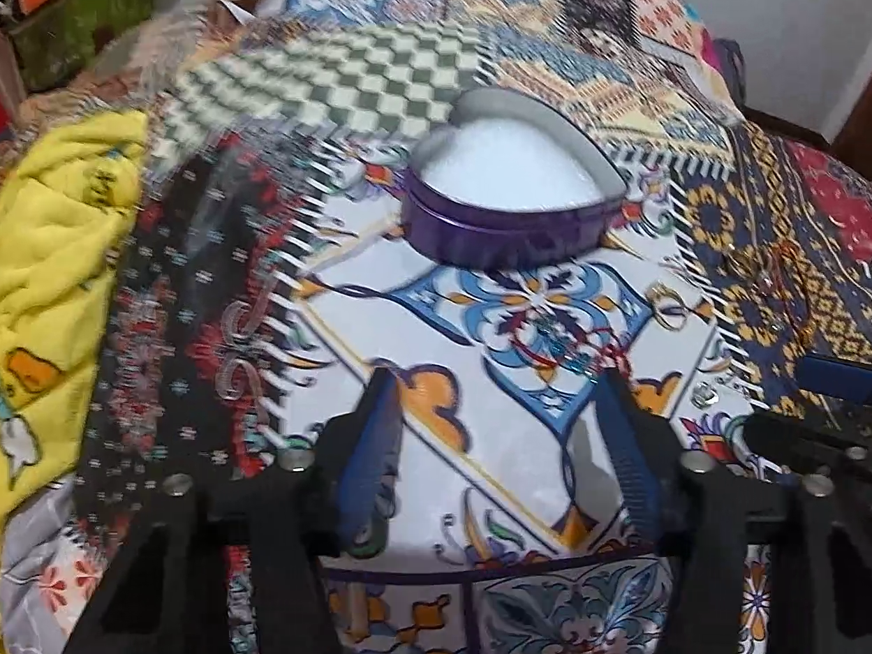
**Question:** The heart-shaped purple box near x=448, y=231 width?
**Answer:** 3.7 in

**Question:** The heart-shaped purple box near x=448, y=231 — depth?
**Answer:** 6.7 in

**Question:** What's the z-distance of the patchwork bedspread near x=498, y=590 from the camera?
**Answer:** 4.0 in

